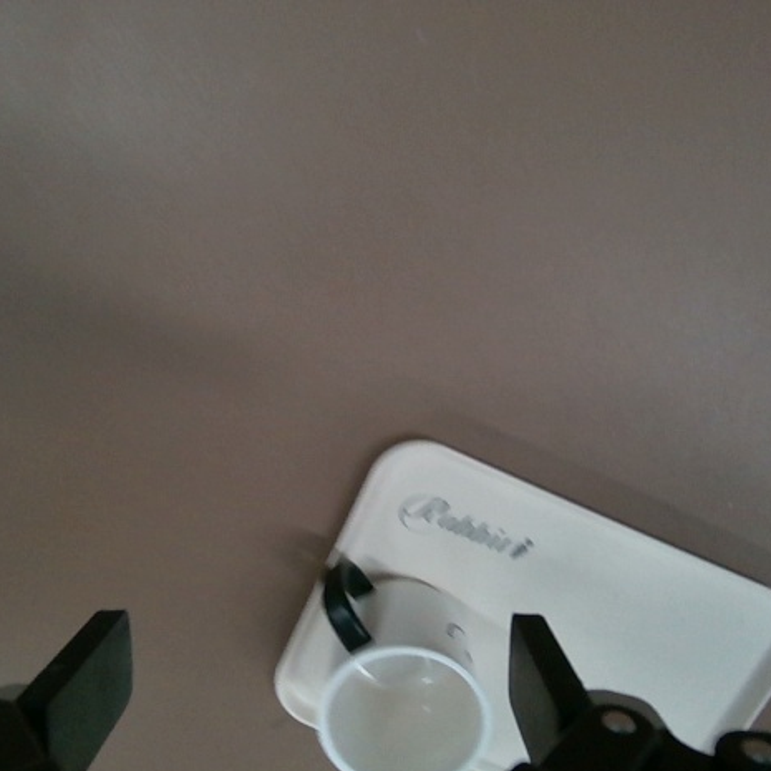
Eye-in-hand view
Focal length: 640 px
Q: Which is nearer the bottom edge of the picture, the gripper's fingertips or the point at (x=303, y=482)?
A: The gripper's fingertips.
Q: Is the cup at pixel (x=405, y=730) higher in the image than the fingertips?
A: No.
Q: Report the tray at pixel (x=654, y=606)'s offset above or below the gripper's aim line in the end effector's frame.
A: Down: 92 mm.
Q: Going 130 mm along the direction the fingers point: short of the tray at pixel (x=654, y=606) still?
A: Yes.
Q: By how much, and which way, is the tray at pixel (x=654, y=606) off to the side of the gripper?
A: Right: 203 mm.
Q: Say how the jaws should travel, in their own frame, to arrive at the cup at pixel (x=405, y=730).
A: Right: 38 mm, down: 160 mm, forward: 221 mm.
